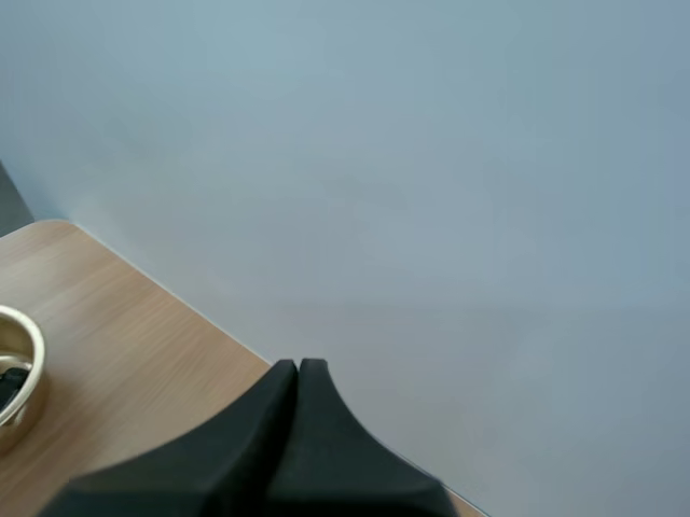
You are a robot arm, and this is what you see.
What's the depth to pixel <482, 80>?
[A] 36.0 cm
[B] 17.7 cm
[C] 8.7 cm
B
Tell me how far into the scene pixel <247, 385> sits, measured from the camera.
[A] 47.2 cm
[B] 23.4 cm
A
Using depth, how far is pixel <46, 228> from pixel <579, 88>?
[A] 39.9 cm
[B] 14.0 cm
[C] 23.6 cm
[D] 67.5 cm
D
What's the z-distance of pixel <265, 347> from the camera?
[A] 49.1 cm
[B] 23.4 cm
A
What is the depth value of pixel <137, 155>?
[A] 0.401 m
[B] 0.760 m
A
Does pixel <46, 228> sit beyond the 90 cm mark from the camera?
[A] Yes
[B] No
B
